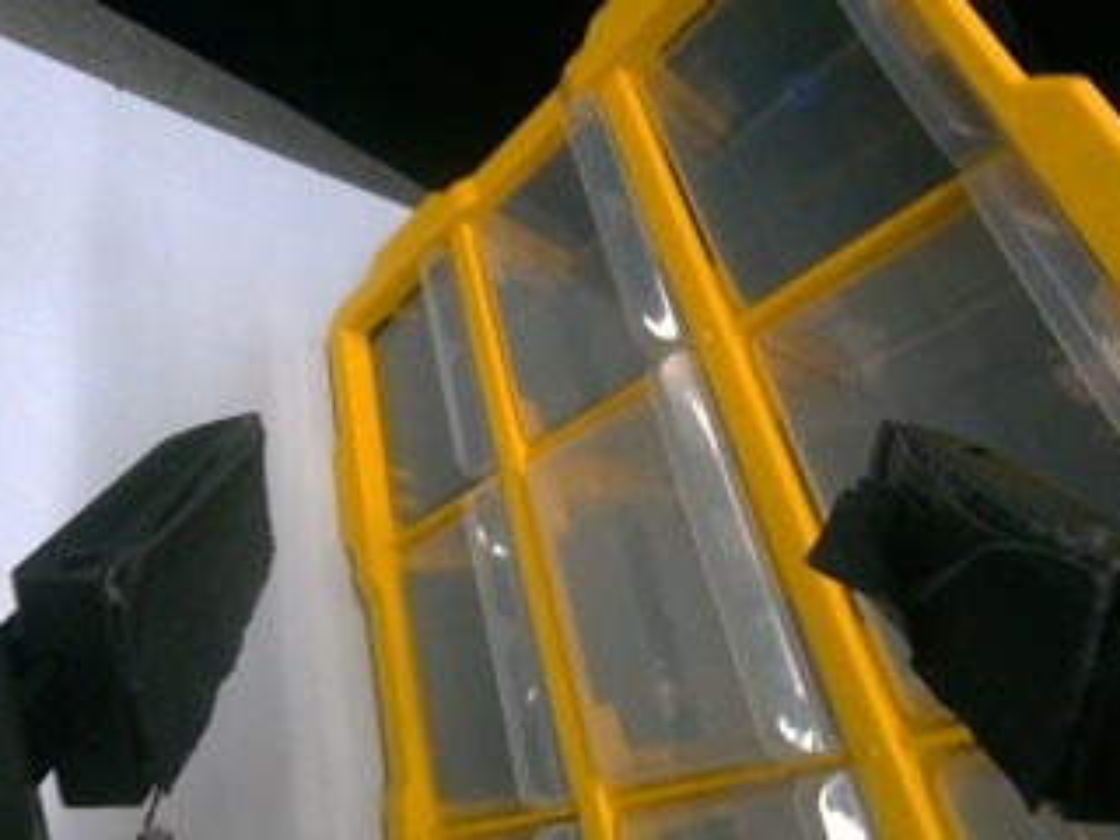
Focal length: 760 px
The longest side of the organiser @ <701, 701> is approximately 12 centimetres.
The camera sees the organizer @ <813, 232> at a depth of 22 centimetres.
